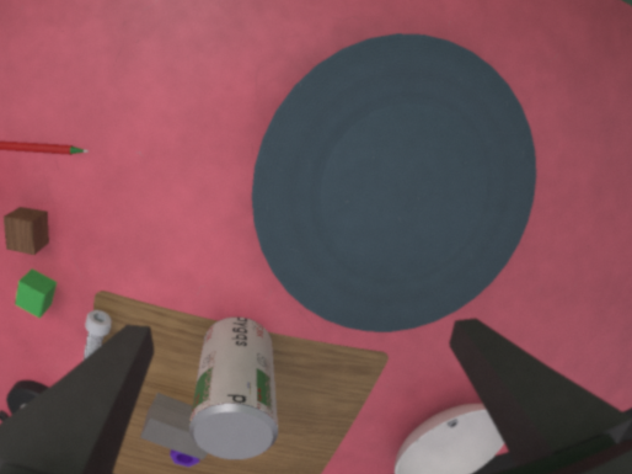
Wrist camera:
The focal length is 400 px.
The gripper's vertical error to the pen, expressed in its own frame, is 0.7 inches up.
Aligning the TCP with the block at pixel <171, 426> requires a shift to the left.
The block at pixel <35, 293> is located 12.7 inches from the end effector's fingertips.
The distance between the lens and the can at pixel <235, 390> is 10.3 inches.
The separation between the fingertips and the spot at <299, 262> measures 9.6 inches.
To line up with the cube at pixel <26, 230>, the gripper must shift left.
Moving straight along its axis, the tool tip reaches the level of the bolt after 8.2 inches.
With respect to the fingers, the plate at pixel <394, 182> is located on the right.
